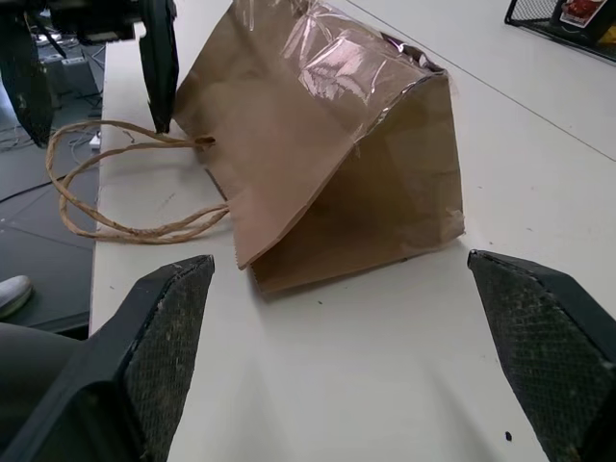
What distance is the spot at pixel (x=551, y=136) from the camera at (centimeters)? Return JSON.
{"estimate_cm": 30.9}
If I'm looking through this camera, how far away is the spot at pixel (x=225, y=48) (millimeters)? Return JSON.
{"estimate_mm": 234}
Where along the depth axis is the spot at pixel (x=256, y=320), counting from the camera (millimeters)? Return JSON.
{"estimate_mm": 176}
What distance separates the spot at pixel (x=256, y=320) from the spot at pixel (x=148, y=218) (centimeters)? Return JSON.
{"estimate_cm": 9.5}
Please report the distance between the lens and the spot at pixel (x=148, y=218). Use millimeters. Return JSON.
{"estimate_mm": 221}
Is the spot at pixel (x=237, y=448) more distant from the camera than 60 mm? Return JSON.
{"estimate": true}
